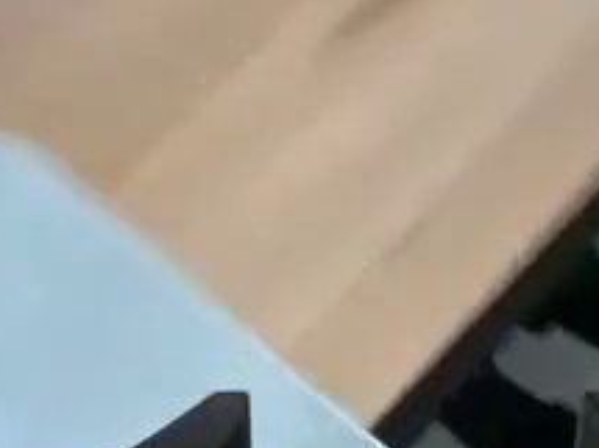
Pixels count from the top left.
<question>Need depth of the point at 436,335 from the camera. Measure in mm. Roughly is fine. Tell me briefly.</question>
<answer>About 364mm.</answer>
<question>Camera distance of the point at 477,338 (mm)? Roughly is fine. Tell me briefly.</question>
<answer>Depth: 374mm.</answer>
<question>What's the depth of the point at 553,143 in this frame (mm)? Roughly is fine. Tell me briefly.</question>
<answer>368mm, roughly.</answer>
